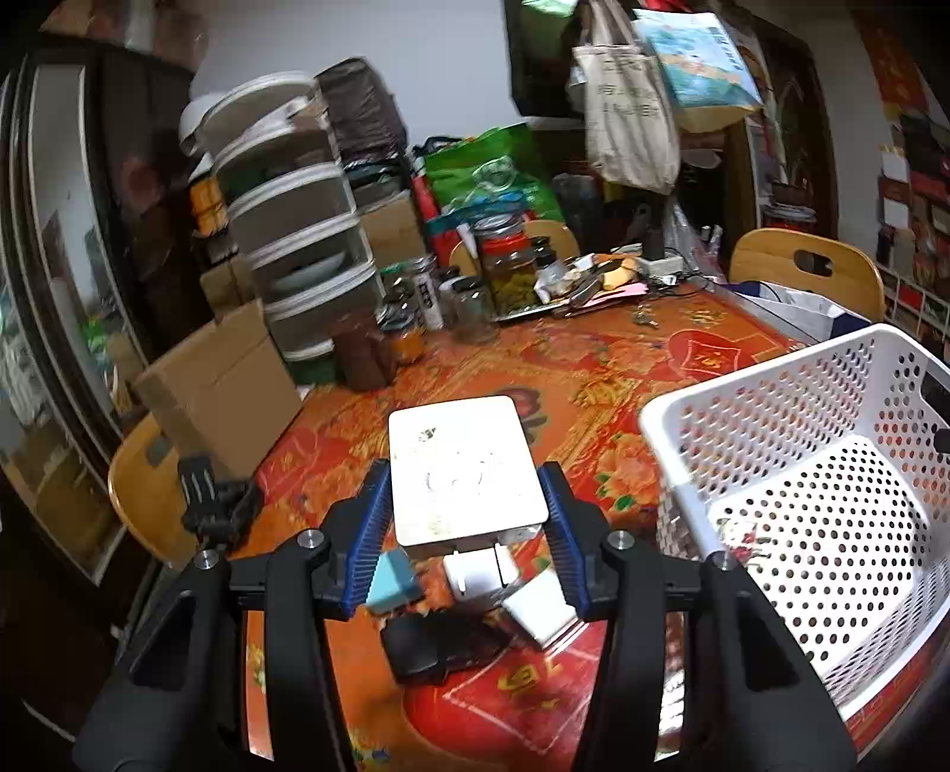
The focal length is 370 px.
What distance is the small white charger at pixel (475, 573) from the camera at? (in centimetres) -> 23.2 cm
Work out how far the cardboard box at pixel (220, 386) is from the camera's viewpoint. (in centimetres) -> 42.5 cm
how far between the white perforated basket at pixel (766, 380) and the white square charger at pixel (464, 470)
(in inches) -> 9.0 in
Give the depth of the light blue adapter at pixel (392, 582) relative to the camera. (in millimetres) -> 243 mm
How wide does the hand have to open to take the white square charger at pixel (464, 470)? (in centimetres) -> 4.4 cm
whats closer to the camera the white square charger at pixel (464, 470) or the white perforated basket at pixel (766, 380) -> the white square charger
